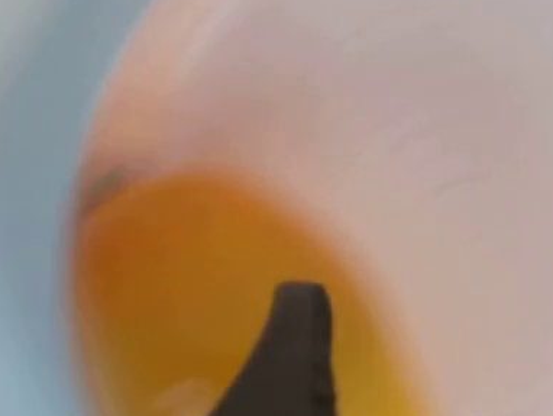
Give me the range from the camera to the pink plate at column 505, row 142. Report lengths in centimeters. 21.2
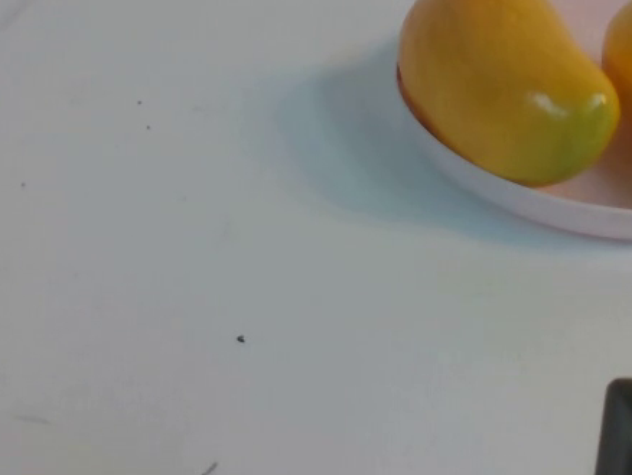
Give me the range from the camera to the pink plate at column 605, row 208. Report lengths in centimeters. 29.9
